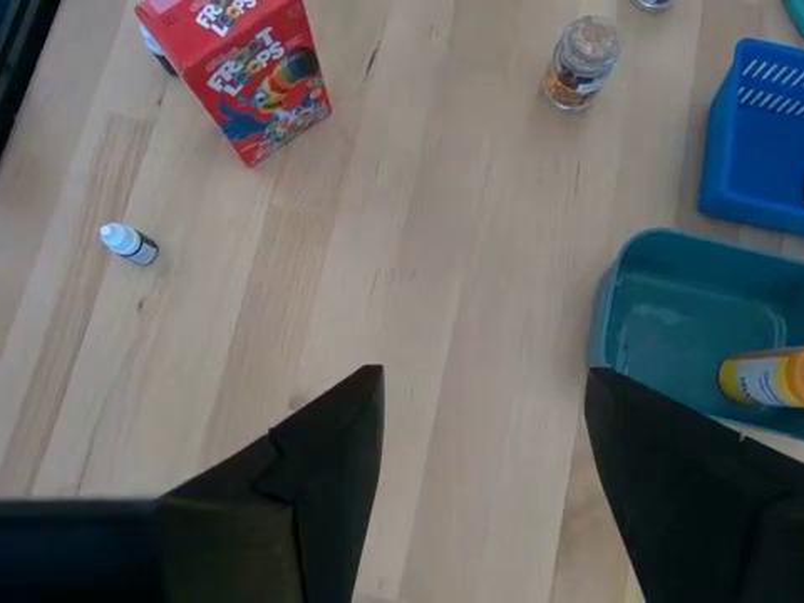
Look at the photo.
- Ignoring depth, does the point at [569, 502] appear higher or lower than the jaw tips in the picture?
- lower
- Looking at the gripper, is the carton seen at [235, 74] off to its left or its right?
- left
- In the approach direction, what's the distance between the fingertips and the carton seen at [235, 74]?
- roughly 0.217 m
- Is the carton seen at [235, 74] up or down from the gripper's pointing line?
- up
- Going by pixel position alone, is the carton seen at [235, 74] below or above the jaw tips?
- above
